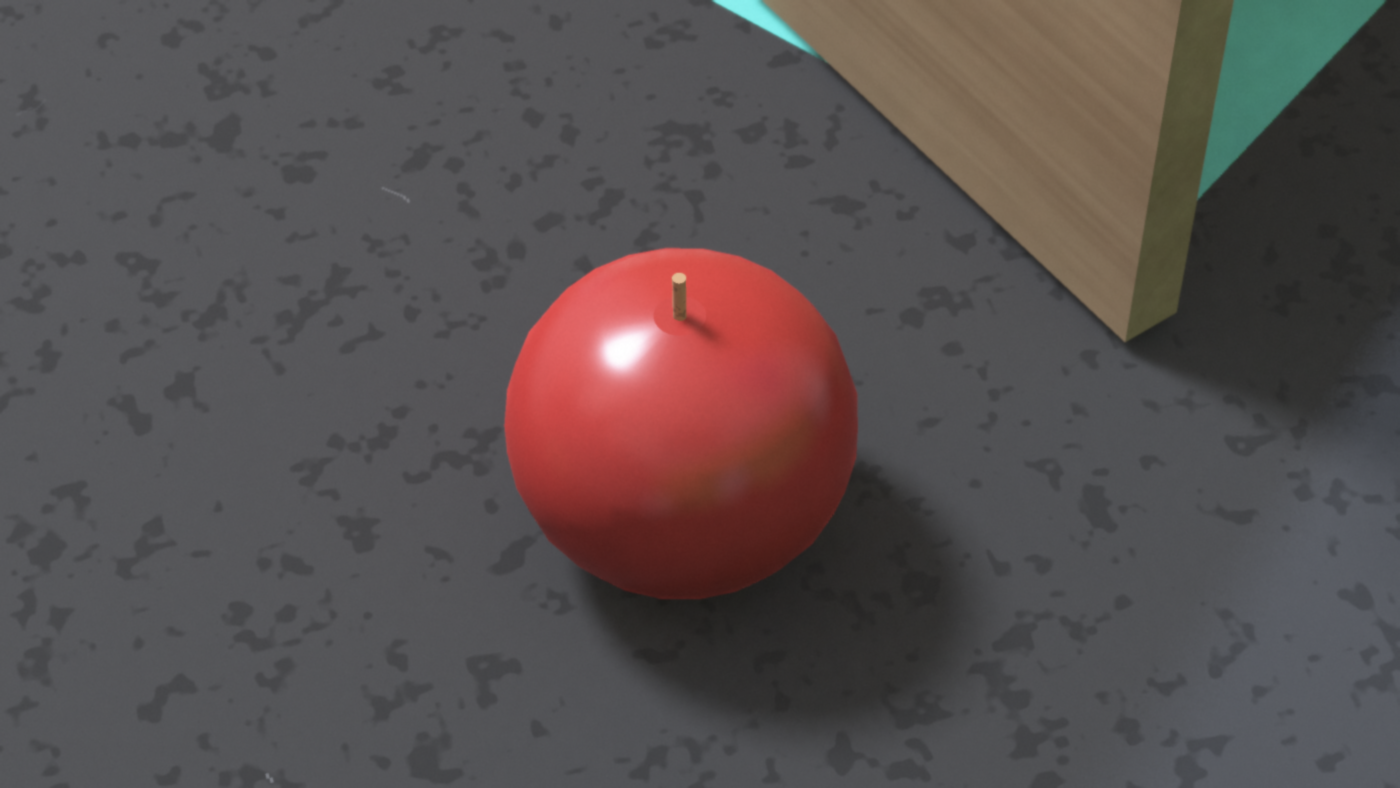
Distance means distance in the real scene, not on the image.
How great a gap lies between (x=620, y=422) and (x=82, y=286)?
15.3 centimetres

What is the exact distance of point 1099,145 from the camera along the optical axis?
1.832 ft

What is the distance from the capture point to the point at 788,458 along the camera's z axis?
0.511m

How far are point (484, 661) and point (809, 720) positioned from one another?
63 mm

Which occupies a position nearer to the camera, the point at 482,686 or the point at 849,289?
the point at 482,686

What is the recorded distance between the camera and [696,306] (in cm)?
51.4

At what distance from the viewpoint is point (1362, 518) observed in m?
0.560

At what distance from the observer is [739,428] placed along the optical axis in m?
0.506

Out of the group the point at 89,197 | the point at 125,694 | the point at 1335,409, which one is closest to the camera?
the point at 125,694

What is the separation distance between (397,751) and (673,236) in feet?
0.457

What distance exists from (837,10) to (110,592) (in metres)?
0.203

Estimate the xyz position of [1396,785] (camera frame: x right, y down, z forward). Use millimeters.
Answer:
(128, 72, 520)

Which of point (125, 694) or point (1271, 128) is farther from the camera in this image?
point (1271, 128)

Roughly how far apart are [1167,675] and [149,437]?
20.8 centimetres

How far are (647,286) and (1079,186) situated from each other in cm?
10.3

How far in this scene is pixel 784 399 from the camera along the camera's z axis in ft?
1.674

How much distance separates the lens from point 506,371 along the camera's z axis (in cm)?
58.5

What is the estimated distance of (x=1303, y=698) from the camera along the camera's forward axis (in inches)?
20.97

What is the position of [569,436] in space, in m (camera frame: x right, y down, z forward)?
(-0.023, 0.008, 0.510)

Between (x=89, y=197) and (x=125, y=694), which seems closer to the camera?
(x=125, y=694)

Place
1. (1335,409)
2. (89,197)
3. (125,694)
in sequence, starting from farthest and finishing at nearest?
(89,197), (1335,409), (125,694)

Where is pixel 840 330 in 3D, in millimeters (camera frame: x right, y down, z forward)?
(29, -13, 592)

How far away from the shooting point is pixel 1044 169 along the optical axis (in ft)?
1.904
